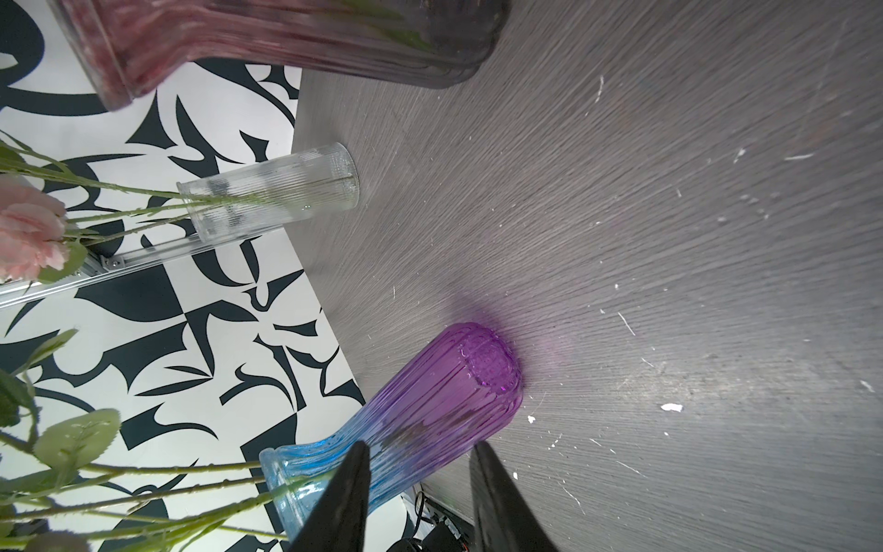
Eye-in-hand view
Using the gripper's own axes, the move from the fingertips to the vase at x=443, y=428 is 0.020 m to the right, 0.138 m down and 0.121 m forward.
